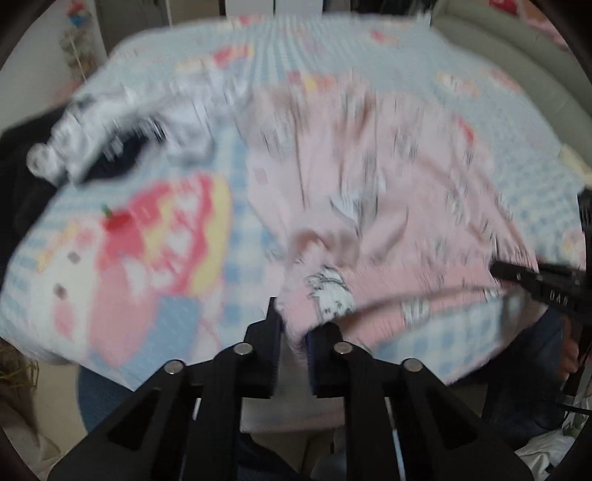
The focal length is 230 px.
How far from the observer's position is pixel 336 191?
18.8cm

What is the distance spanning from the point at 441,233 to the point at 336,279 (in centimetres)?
13.1

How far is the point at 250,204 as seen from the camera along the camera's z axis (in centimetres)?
18.3

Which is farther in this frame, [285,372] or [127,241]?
[127,241]

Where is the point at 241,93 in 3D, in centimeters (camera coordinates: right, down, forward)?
(-7.4, -22.7, 27.8)

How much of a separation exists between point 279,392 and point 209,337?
0.058 m

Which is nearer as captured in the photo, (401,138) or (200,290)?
(200,290)

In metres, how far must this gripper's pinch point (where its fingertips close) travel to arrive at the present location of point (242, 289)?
0.039

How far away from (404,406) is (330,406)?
94 millimetres

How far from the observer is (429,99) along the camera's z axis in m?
0.360

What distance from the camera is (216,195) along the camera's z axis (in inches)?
7.29

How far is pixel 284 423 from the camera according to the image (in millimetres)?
117

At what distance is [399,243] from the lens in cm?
17.1

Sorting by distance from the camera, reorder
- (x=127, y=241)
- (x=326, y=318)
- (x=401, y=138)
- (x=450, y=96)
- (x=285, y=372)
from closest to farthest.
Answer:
(x=326, y=318) < (x=285, y=372) < (x=127, y=241) < (x=401, y=138) < (x=450, y=96)

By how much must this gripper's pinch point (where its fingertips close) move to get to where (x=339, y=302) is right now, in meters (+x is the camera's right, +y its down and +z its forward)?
(0.025, -0.007, -0.021)

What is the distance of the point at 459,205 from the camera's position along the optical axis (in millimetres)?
195

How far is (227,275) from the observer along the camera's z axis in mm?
154

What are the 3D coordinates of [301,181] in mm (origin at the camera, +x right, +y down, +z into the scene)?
(10, -57, 198)

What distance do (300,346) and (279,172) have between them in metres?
0.155

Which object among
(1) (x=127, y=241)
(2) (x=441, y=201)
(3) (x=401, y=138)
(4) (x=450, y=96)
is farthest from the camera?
(4) (x=450, y=96)

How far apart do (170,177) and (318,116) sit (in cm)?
18.9

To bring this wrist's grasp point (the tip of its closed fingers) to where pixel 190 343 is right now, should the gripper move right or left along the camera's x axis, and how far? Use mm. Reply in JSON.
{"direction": "left", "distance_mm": 63}

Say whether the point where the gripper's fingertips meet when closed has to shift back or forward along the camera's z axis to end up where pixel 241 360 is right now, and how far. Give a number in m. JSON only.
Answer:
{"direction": "back", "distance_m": 0.058}

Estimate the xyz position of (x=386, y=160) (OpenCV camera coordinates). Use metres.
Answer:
(0.101, -0.090, 0.215)

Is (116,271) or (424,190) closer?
(116,271)

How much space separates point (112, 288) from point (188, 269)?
0.063m

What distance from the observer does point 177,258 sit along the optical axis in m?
0.153
